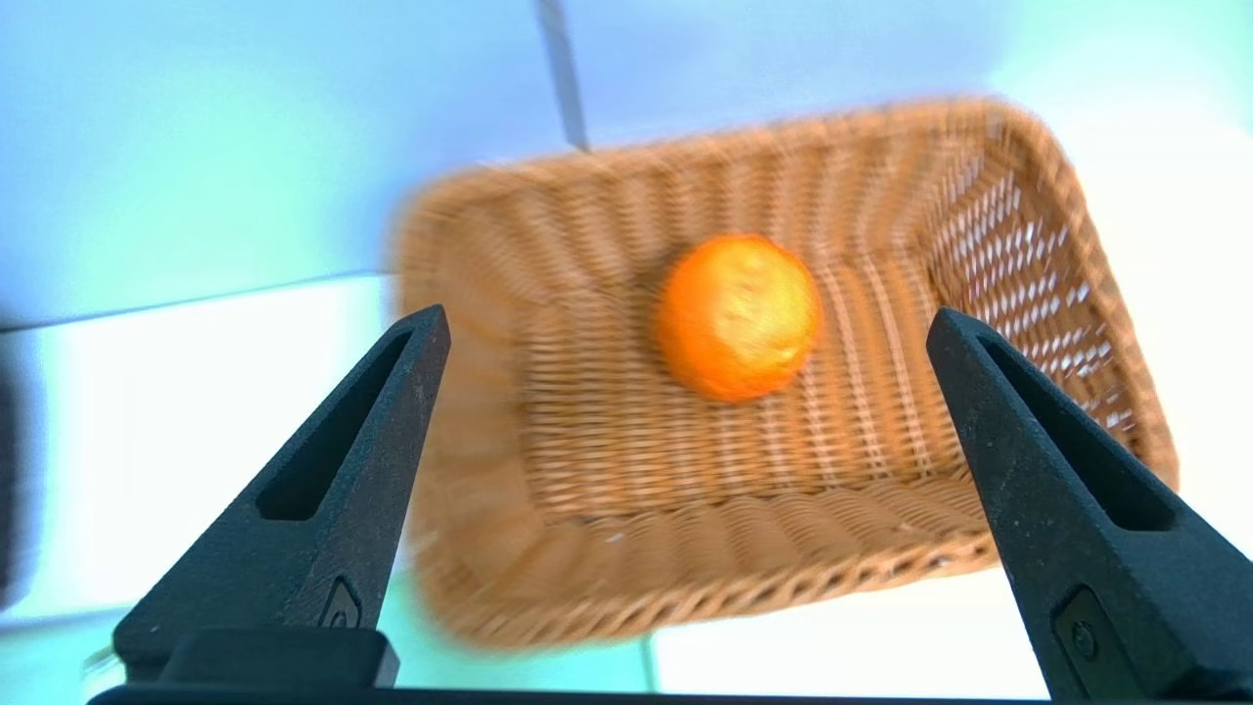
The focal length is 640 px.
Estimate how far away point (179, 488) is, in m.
0.341
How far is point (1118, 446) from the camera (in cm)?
8.3
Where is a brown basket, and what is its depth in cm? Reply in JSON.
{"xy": [632, 507], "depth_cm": 31.7}
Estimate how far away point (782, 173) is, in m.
0.301
